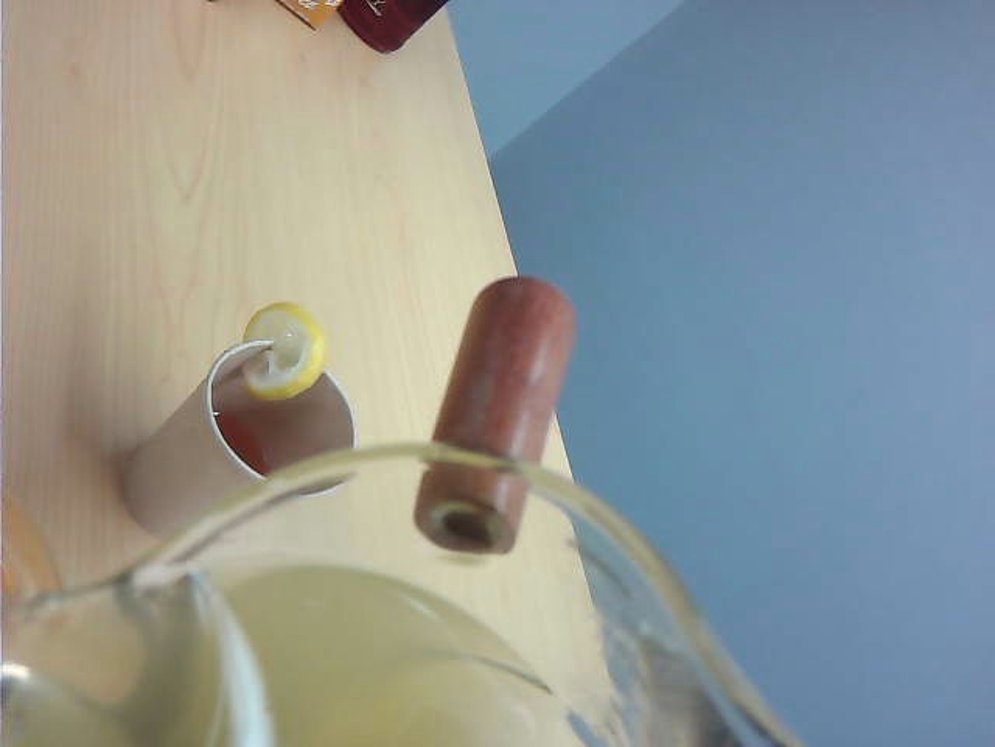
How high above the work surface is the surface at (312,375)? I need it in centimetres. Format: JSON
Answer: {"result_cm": 10.0}
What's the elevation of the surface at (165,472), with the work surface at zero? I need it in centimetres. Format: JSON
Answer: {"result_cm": 4.3}
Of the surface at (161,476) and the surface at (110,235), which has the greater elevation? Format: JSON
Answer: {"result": "surface at (161,476)"}
